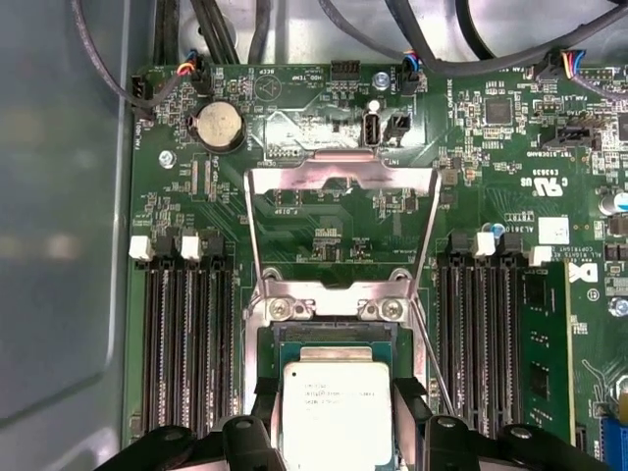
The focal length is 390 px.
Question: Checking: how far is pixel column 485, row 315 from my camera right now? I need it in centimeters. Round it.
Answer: 16 cm

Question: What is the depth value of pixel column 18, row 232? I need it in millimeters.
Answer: 112 mm

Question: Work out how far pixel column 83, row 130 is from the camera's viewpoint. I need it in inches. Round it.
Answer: 6 in

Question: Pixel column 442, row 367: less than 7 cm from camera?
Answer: Nope

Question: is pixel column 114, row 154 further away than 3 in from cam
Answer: Yep

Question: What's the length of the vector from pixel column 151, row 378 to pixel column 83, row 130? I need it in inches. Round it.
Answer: 4 in

